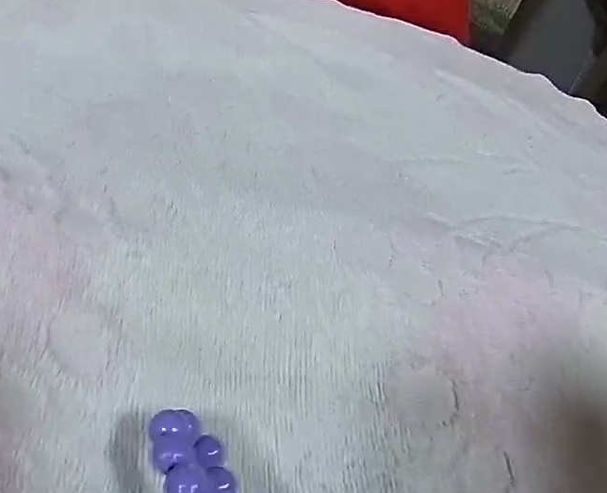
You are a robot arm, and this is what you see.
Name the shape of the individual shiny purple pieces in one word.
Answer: Round
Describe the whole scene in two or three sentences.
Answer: A pale, plush fabric with faint pink and greenish tints covers most of the view. A cluster of shiny purple beads sits at the bottom edge, left of center. Something red and some dark grey items are partly visible beyond the fabric at the top right.
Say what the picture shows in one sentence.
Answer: The picture shows a cluster of glossy purple beads on a soft, pale fabric surface, with a bit of red and dark background at the top right.
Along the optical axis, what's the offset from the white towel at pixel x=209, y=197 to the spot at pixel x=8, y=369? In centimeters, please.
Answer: -7.2 centimetres.
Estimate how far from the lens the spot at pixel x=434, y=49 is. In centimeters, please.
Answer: 49.1 centimetres.
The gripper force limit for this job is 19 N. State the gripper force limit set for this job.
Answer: 19 N
